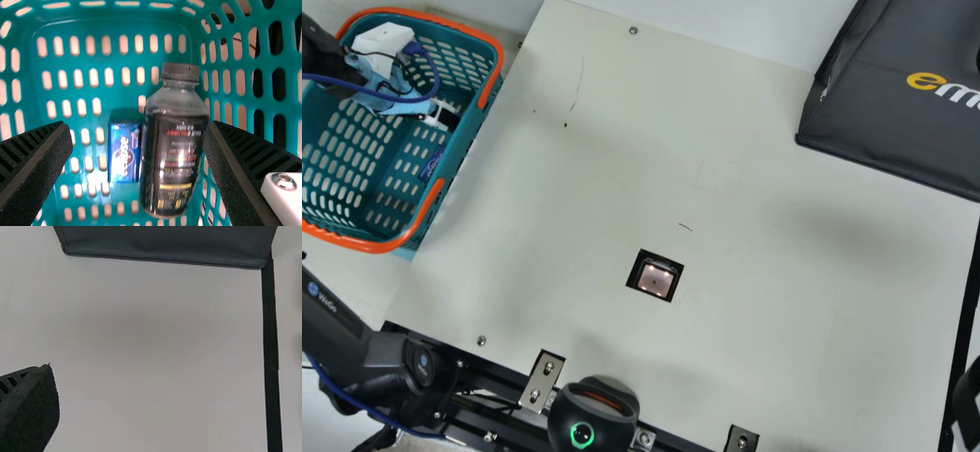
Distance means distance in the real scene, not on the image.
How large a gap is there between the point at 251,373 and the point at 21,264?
354 mm

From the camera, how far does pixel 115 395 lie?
0.45 metres

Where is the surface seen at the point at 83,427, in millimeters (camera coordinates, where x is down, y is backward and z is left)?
(102, -438, 76)

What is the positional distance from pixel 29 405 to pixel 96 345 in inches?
15.23

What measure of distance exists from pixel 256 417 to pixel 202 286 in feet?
0.65

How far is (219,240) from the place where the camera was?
0.49 meters

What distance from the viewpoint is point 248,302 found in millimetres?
499

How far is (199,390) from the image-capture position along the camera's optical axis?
17.60 inches

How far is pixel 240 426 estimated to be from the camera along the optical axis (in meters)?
0.42

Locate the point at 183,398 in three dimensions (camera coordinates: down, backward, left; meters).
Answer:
(0.072, -0.444, -0.040)

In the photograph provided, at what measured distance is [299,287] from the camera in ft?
1.66

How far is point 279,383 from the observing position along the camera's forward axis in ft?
1.45

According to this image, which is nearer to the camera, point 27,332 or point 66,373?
point 66,373

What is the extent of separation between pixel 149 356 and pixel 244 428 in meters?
0.15

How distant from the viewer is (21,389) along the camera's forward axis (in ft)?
0.34

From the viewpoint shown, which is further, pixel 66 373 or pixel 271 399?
pixel 66 373

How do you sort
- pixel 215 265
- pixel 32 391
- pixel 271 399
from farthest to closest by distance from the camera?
pixel 215 265, pixel 271 399, pixel 32 391

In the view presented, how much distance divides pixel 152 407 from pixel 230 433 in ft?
0.32

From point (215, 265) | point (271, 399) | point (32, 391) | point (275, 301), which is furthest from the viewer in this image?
point (215, 265)

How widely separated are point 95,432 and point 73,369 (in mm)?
86

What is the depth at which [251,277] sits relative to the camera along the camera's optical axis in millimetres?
518

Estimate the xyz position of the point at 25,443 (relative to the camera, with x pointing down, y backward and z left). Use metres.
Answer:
(0.026, -0.098, 0.031)

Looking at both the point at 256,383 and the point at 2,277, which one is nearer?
the point at 256,383
